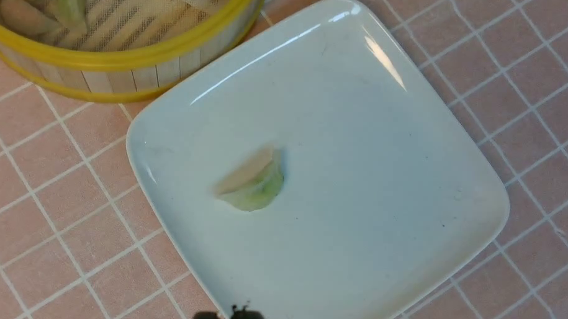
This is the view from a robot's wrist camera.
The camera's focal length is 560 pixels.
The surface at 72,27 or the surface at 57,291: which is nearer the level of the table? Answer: The surface at 57,291 is lower.
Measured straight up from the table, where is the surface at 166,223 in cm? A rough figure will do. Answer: Its height is 2 centimetres.
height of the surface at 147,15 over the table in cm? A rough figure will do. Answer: Its height is 3 centimetres.
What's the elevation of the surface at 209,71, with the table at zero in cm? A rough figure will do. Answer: Its height is 2 centimetres.
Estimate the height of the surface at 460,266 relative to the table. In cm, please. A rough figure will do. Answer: It's 2 centimetres up.
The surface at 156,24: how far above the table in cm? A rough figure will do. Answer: Its height is 3 centimetres.
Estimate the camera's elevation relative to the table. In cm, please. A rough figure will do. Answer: It's 43 centimetres up.
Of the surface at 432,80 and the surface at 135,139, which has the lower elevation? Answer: The surface at 432,80 is lower.
